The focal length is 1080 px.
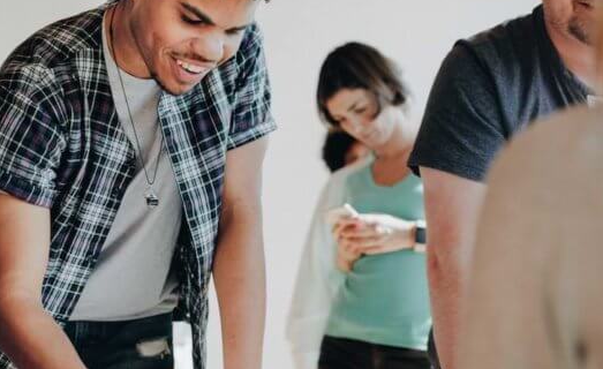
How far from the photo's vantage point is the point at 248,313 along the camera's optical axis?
1646 mm

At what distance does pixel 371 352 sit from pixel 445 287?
1.15 meters

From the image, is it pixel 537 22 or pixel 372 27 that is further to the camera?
pixel 372 27

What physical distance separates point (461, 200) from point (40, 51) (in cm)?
65

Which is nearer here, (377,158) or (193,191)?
(193,191)

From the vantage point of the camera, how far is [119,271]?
5.48 ft

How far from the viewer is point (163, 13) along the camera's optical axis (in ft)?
5.17

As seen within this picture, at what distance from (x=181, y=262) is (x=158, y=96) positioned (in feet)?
0.87

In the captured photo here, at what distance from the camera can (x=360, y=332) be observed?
2.66 meters

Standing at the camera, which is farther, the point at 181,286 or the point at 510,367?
the point at 181,286

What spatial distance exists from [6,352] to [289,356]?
2.70 metres

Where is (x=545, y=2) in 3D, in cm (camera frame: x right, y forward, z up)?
(34, 151, 25)

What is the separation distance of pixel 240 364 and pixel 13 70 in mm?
540

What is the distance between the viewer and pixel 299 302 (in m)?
3.00

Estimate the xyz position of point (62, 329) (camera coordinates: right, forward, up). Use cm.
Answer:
(-35, 157, -21)

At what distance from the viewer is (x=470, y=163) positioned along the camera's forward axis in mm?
1468

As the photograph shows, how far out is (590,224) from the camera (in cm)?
47

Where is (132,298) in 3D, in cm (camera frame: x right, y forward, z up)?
(-26, 168, -18)

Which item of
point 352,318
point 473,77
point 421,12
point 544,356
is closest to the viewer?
point 544,356

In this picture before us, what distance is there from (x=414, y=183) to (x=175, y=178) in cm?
118

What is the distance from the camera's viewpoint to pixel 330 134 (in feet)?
10.3

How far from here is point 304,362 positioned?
2.91 m

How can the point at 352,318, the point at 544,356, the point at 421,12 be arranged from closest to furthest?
the point at 544,356
the point at 352,318
the point at 421,12
